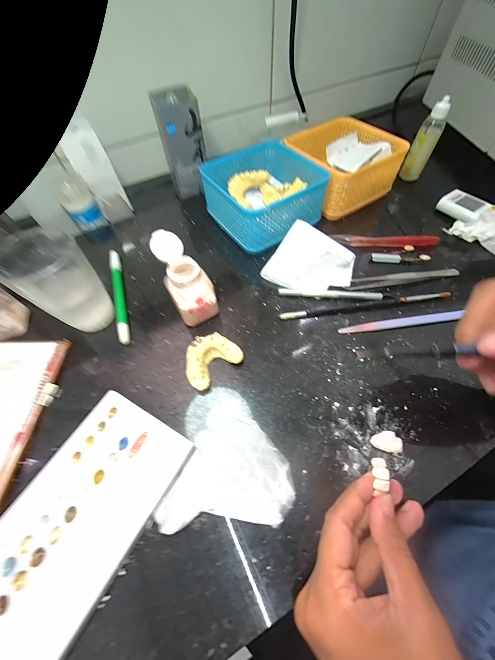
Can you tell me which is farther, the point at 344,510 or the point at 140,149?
the point at 140,149

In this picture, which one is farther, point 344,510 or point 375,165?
point 375,165

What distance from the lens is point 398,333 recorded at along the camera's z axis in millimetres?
261

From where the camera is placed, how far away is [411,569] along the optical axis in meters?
0.142

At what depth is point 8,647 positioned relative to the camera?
0.150 metres

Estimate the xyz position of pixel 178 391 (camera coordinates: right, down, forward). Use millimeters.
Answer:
(-67, 59, 240)

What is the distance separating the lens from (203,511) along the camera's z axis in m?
0.187

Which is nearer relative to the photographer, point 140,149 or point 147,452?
point 147,452

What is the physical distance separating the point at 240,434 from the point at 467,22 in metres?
0.741

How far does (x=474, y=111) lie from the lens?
1.651ft

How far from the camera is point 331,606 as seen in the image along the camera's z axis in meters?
0.130

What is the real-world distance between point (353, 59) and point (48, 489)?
84.3cm

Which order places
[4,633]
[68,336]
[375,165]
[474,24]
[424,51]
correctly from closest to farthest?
1. [4,633]
2. [68,336]
3. [375,165]
4. [474,24]
5. [424,51]

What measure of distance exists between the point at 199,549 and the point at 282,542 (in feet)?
0.198

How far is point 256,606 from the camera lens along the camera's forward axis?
162 mm

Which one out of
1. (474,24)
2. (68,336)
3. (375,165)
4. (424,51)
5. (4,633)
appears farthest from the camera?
(424,51)

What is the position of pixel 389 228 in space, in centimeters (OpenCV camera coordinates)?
(36.9, -26.5, 64.8)

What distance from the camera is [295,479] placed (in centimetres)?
19.8

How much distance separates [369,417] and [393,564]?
3.87 inches

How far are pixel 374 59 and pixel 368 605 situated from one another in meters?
0.890

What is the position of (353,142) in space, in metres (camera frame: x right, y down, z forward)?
(0.166, -0.293, 0.388)

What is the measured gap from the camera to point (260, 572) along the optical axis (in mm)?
170

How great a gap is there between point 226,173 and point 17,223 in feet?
1.080
